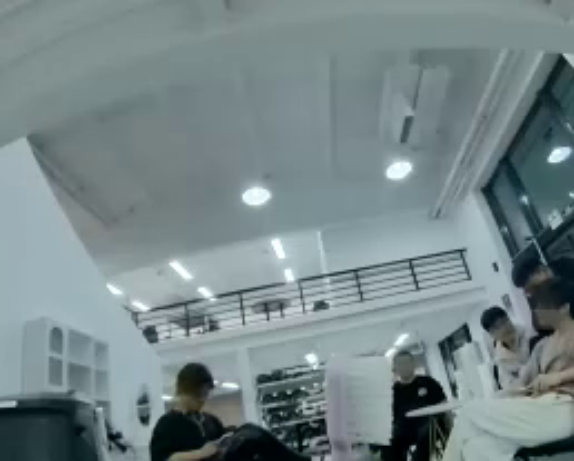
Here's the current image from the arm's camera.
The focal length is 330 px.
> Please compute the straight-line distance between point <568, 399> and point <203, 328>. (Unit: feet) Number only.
22.1
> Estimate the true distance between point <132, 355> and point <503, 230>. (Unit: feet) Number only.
21.8
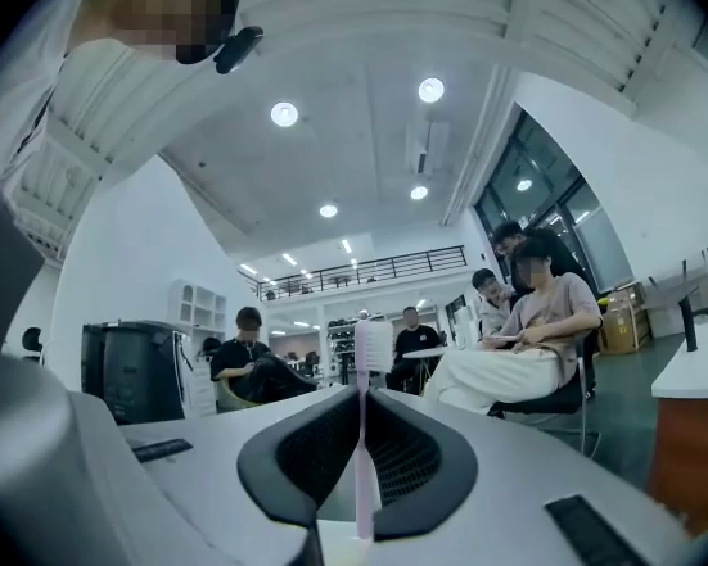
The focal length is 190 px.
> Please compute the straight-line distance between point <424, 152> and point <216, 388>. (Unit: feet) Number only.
19.4
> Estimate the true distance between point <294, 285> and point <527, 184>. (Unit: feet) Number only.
24.2
